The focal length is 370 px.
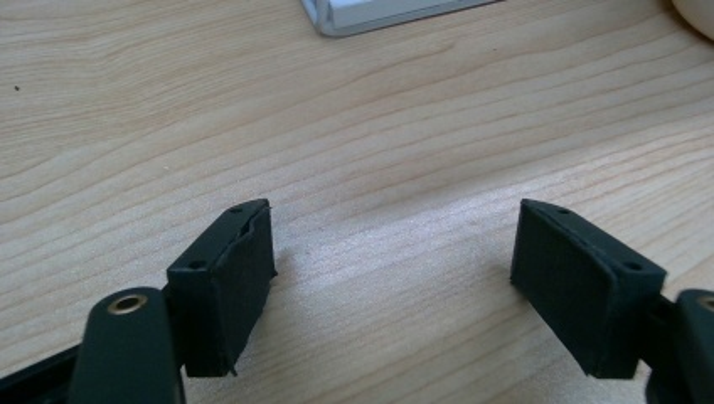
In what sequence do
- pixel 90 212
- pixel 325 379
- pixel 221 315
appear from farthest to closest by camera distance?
pixel 90 212 → pixel 325 379 → pixel 221 315

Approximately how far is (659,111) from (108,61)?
219mm

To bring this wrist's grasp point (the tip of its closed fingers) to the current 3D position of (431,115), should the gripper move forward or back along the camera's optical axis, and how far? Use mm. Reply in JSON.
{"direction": "forward", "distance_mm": 22}

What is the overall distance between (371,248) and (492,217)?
4.0cm

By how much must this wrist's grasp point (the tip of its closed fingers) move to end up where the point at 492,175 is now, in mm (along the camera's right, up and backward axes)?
(36, 16, -9)

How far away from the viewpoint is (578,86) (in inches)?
5.62

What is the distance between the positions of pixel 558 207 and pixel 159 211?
0.115m

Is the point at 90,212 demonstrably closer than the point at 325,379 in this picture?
No

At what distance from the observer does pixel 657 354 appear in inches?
2.43

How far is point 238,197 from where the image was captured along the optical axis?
0.119 meters

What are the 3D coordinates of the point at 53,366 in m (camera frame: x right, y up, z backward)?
(-0.048, -0.026, -0.057)

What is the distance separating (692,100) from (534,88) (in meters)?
0.059

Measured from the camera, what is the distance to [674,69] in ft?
0.482

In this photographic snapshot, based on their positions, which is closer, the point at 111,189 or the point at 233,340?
the point at 233,340

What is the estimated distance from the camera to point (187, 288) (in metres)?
0.062

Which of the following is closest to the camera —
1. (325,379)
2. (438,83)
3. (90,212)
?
(325,379)

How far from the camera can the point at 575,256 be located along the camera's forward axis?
2.80 inches

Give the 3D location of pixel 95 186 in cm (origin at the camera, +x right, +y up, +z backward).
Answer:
(-8.8, 0.5, -12.1)

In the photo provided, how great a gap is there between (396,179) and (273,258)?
1.86 inches

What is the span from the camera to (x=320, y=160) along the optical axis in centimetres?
12.6

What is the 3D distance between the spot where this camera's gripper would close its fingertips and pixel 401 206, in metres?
0.009

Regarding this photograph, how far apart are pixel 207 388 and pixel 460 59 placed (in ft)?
0.473

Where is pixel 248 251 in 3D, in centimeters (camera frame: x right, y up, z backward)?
(-2.3, -1.0, -7.6)

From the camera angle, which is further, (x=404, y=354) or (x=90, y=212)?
(x=90, y=212)

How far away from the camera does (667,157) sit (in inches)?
4.96

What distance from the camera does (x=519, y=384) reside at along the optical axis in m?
0.092

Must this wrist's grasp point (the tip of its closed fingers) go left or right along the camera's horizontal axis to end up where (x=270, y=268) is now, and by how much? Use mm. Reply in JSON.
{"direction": "left", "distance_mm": 34}
